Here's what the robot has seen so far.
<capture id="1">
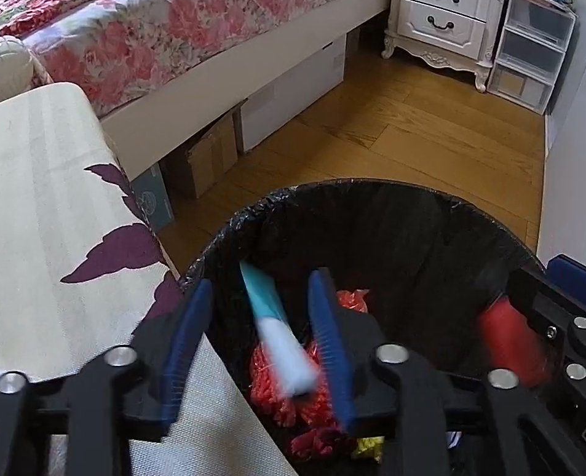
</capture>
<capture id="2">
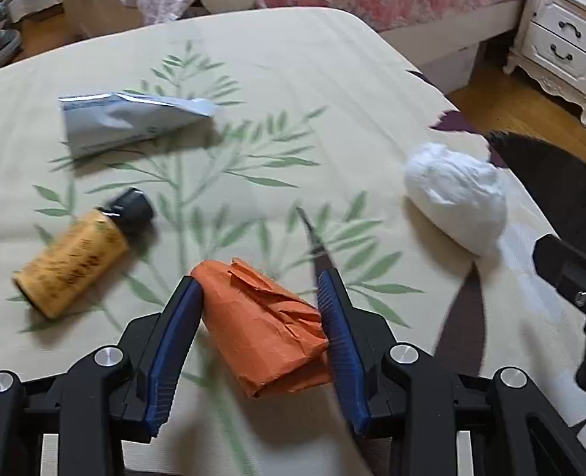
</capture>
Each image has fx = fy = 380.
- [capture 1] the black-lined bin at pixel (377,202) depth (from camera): 29.5 cm
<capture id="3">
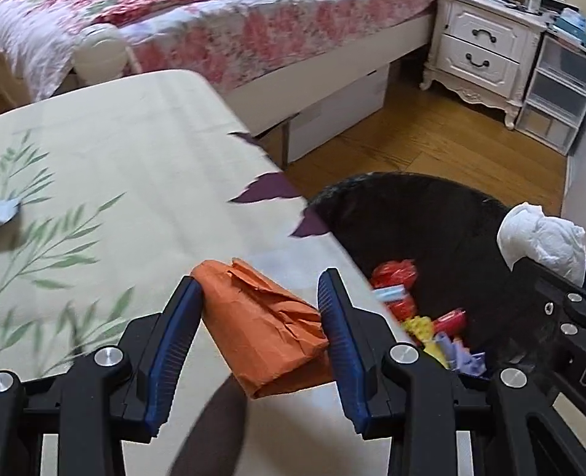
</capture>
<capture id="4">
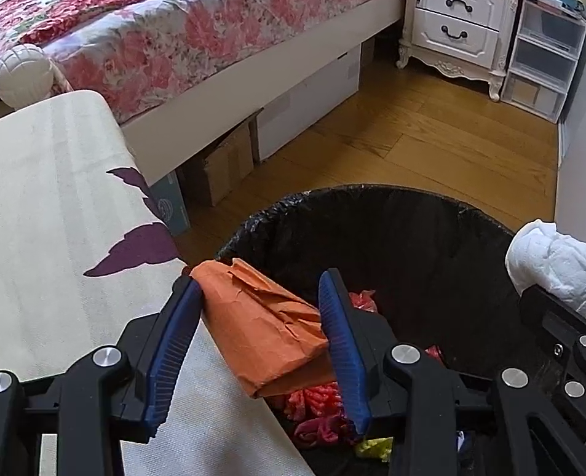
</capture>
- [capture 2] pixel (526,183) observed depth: 36.5 cm
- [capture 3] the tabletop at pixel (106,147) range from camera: 25.9 cm
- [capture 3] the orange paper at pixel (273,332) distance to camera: 10.8 cm
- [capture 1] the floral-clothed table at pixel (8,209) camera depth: 17.0 cm
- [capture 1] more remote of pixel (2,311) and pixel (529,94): pixel (529,94)
